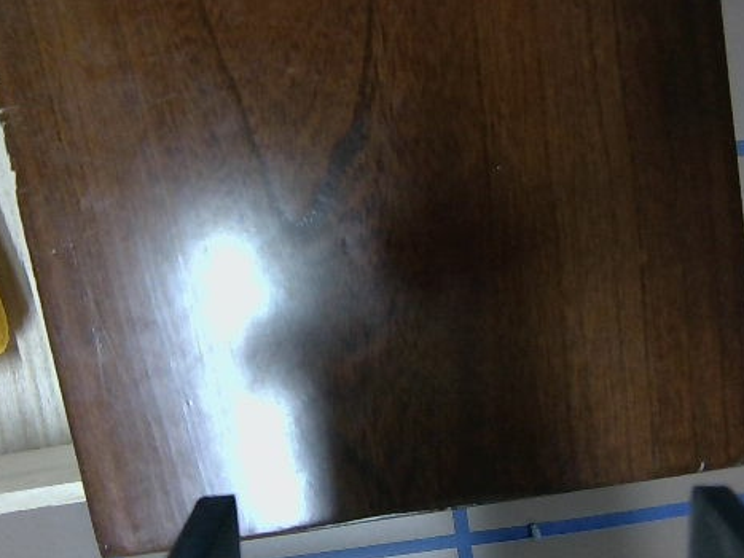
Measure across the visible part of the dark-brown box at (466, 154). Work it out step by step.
True span ≈ 25.7 cm
Endpoints: (21, 207), (730, 124)
Span in pixels = √((730 - 21)² + (207 - 124)²) = 714 px
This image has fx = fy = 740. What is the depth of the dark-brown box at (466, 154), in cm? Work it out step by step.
Depth = focal length · true span / span in pixels = 740 · 25.7 / 714 = 26.6 cm
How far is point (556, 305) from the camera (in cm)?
27.3
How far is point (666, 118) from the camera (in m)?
0.264
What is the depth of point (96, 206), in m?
0.269
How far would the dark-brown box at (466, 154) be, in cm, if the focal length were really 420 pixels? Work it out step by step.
Depth = focal length · true span / span in pixels = 420 · 25.7 / 714 = 15.1 cm
